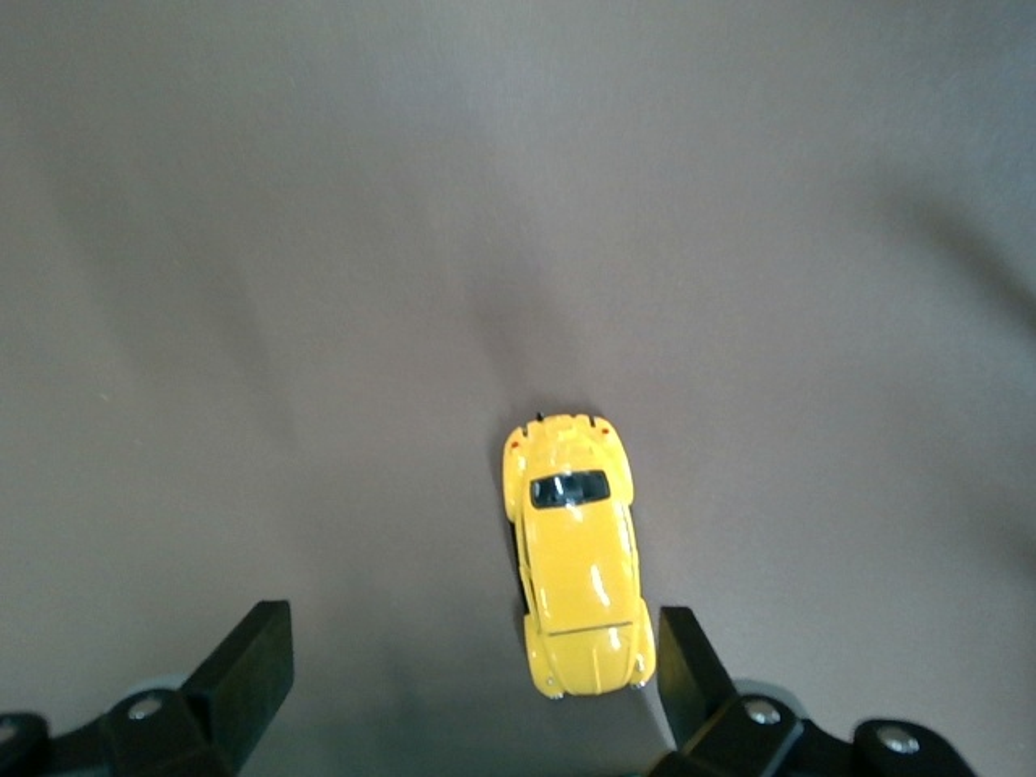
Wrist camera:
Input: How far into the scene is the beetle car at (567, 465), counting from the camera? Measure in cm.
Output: 20.2 centimeters
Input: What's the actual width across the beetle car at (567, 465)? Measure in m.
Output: 0.039 meters
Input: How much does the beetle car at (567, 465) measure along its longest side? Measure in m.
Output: 0.093 meters
